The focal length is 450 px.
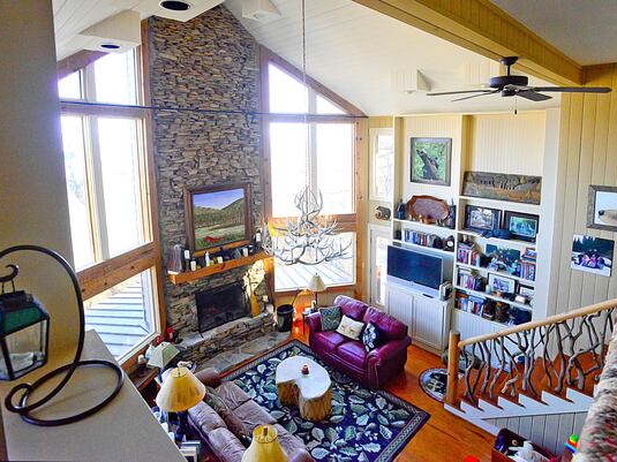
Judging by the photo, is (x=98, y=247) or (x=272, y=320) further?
(x=272, y=320)

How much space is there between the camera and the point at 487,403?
5.73m

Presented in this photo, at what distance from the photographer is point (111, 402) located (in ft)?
3.50

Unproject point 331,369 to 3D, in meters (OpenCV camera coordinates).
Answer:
(0.38, 2.29, 7.49)

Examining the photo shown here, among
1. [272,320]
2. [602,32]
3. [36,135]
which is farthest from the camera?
[272,320]

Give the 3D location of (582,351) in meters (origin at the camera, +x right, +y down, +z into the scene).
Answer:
(2.83, 1.25, 4.71)

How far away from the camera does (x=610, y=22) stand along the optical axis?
3137mm

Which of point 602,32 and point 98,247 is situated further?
point 98,247

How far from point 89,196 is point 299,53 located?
4178 mm

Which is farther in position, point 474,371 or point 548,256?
point 474,371

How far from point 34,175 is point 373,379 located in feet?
21.2

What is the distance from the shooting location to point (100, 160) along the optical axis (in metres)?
6.00

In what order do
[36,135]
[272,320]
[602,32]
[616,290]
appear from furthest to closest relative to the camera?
[272,320] → [616,290] → [602,32] → [36,135]

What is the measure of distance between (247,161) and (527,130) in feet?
15.0

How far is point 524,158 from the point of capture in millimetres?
6883

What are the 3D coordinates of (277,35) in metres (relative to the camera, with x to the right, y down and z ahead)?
(-0.51, -3.20, 7.38)

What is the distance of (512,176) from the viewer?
23.2 ft

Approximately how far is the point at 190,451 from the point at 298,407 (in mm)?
2275

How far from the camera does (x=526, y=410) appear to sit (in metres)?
5.29

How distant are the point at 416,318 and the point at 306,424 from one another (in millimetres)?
3204

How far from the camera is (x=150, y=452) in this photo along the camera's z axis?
948 mm

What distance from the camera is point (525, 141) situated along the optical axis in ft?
22.4

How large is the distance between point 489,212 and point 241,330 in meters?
4.73
